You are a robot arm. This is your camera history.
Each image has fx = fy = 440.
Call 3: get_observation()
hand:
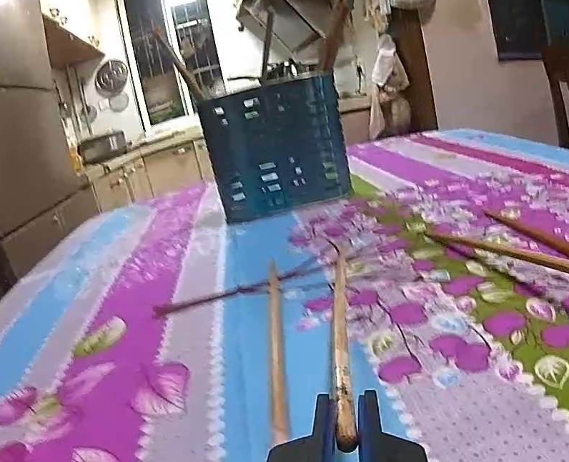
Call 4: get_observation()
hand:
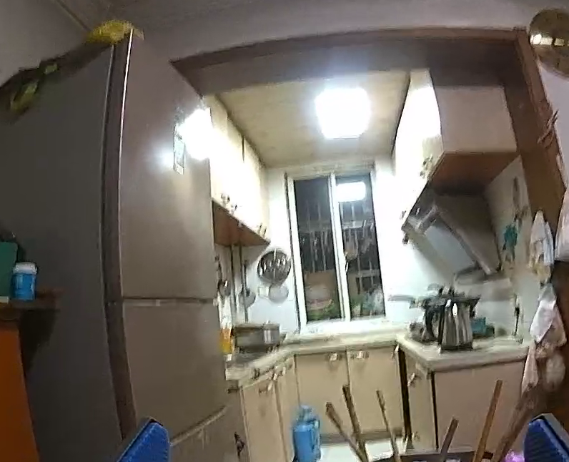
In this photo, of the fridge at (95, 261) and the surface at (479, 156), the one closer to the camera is the fridge at (95, 261).
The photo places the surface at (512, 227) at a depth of 201.8cm.
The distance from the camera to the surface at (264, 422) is 206.6cm.
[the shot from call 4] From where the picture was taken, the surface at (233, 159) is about 286.1cm away.
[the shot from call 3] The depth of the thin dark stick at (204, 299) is 31.6cm.
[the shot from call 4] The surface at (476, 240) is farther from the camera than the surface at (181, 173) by 104.3cm.
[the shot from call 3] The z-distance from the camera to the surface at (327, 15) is 235.3cm.
